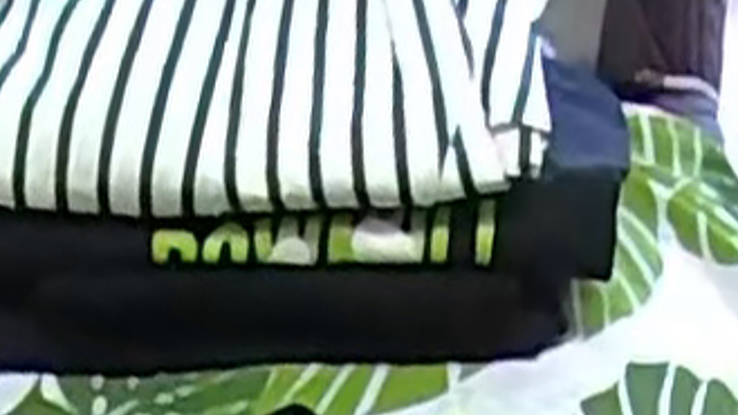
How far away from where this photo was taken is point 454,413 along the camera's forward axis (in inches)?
28.78

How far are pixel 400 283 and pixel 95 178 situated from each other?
0.149m

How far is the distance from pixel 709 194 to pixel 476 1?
19.8cm

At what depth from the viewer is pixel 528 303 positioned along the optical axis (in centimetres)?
74.2

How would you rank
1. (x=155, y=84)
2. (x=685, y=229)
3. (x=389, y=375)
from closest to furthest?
(x=155, y=84) < (x=389, y=375) < (x=685, y=229)

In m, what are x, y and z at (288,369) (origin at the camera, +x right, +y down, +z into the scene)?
(-0.039, 0.079, 0.763)

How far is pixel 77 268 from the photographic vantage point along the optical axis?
72.7cm

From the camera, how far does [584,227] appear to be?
0.709 meters

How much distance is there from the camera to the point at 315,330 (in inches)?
29.43

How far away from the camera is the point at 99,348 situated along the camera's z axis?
76.6cm

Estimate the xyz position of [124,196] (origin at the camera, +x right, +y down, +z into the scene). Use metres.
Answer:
(-0.112, -0.005, 0.711)

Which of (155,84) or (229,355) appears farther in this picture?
(229,355)

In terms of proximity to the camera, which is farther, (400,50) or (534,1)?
(534,1)

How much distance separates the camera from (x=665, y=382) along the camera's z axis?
0.758m

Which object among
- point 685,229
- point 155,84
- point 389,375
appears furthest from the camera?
point 685,229

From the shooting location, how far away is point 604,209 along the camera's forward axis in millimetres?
705

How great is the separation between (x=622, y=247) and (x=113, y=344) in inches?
10.41

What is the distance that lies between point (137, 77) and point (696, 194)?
34.2 cm

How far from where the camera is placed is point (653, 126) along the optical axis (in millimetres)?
922

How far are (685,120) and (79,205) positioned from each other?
1.347ft

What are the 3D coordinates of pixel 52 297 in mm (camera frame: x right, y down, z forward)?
(-151, 43, 745)

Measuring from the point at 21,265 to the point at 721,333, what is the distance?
37.2 cm
